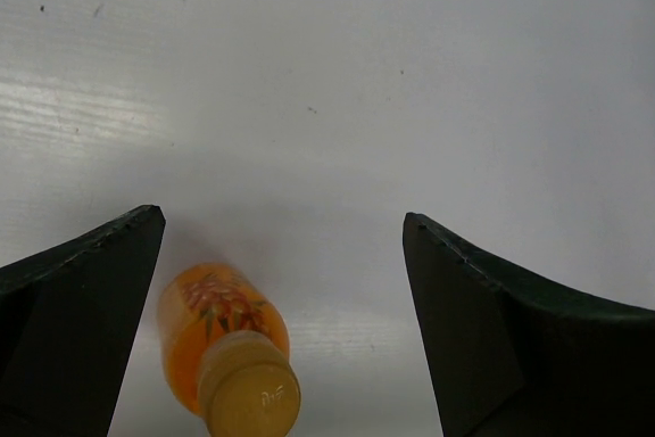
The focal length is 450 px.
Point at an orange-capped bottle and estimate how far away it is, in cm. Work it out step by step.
Position in the image: (223, 335)
Edges: (163, 367), (288, 341)
Size in pixels = √((288 − 163)² + (367 − 341)²) = 128 px
Real size ≈ 5.9 cm
Distance from the camera = focal length × real size / size in pixels = 450 × 5.9 / 128 = 20.7 cm
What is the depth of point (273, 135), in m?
0.293
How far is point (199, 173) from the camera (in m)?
0.277
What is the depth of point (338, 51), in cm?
30.7
